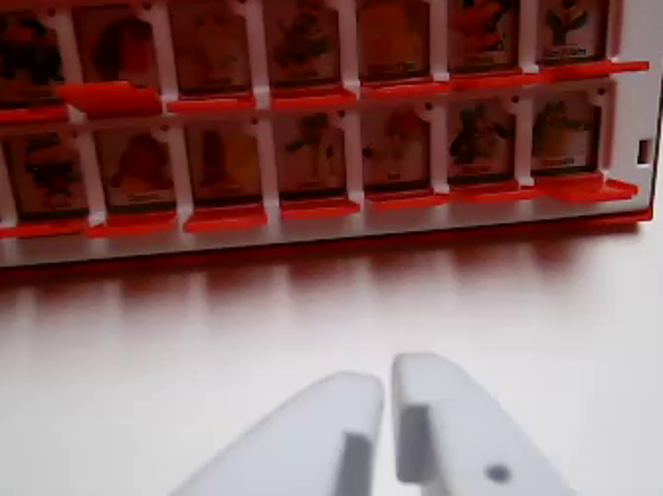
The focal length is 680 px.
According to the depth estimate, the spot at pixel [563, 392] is 23.7cm from the camera.
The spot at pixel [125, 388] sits 23.4cm from the camera.
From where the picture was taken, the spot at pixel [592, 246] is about 26.9cm away.
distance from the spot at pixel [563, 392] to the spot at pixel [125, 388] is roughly 15.2cm
